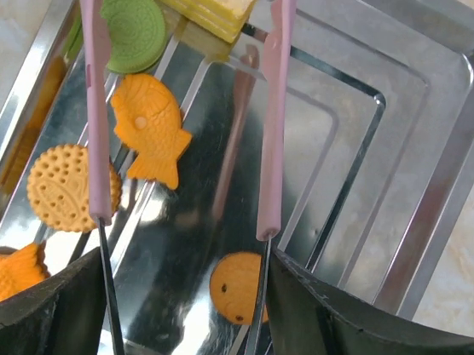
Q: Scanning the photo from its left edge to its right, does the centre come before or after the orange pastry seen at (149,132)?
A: after
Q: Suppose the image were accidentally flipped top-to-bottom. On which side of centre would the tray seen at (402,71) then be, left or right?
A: right
